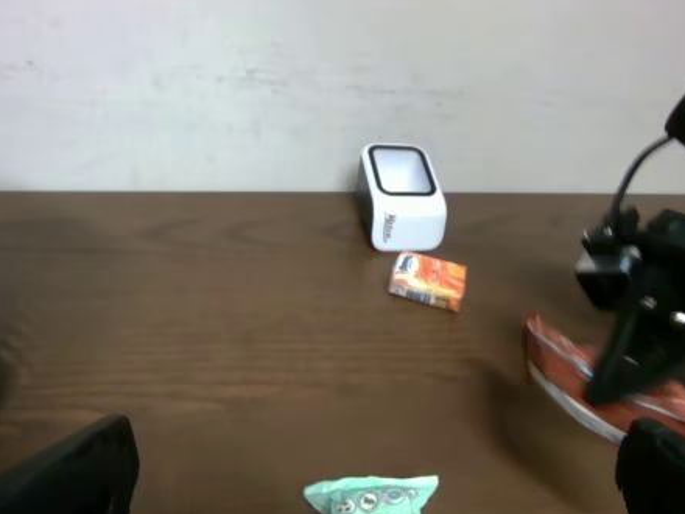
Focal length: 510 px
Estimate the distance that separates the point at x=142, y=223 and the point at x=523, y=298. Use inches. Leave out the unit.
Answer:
17.2
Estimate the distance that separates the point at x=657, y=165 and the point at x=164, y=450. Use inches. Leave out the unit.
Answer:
32.6
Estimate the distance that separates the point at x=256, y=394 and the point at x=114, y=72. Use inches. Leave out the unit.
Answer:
15.8
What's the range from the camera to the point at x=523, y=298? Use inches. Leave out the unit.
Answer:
21.6
